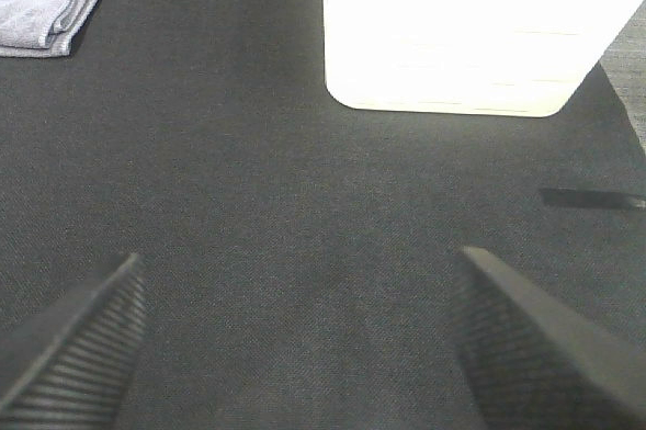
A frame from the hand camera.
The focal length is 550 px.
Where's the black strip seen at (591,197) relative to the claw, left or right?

Right

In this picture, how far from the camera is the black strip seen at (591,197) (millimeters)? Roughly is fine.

Approx. 440 mm

